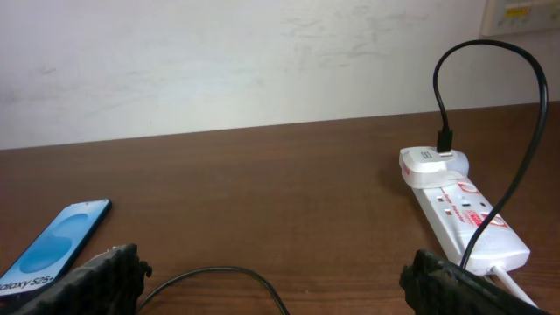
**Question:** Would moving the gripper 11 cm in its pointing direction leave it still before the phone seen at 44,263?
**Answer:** yes

